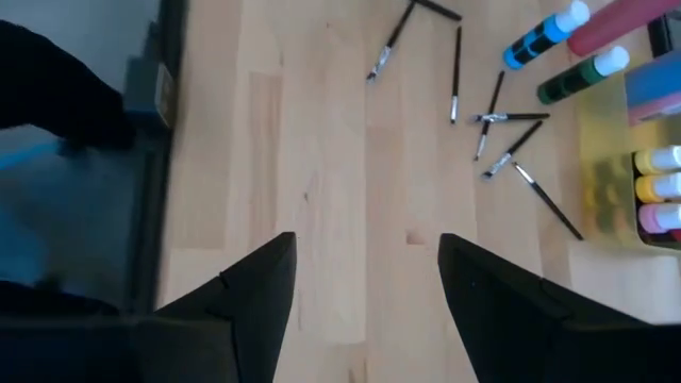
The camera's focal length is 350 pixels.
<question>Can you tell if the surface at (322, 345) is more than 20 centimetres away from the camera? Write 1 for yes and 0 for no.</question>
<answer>1</answer>
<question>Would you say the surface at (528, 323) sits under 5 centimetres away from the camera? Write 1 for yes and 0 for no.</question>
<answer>0</answer>
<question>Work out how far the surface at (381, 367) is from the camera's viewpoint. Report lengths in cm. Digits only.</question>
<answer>34.1</answer>
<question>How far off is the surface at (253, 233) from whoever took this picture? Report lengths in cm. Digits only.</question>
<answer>32.8</answer>
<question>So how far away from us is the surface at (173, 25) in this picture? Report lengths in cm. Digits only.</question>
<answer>33.9</answer>
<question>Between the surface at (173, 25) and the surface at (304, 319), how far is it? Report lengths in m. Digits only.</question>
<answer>0.315</answer>
